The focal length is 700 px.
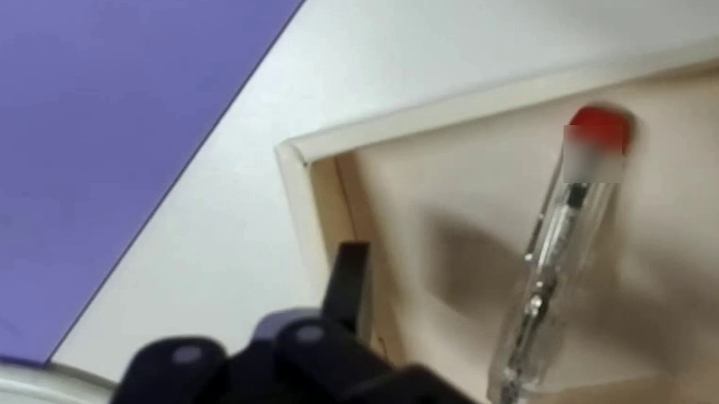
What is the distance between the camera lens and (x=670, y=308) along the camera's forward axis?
0.182m

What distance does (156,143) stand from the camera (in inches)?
8.08

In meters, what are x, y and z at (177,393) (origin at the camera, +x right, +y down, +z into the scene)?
(-0.026, 0.027, 0.102)

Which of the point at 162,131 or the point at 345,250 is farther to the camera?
the point at 162,131

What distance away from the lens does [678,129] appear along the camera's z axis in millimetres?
173

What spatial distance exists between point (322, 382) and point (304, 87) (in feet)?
0.353

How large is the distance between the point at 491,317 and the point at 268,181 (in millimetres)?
74

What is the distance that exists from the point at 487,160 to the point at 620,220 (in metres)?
0.039

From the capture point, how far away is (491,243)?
188 millimetres

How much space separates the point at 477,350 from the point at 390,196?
0.163 ft

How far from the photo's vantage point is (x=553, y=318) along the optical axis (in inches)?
6.56

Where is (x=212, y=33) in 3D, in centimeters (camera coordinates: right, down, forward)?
(-4.0, -4.7, 19.7)

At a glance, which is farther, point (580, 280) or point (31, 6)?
point (31, 6)

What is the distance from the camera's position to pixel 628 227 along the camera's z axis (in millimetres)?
180

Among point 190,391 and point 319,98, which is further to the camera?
point 319,98

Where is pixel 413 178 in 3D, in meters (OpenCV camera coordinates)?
(0.015, -0.006, 0.189)

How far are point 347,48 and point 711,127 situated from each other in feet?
0.322

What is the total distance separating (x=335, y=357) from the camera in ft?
0.365

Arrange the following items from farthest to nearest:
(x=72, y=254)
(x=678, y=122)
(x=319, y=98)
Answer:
1. (x=72, y=254)
2. (x=319, y=98)
3. (x=678, y=122)

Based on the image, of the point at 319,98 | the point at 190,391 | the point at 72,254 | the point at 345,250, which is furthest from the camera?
the point at 72,254

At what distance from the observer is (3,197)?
21.7cm

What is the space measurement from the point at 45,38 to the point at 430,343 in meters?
0.139

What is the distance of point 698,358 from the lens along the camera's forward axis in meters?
0.182
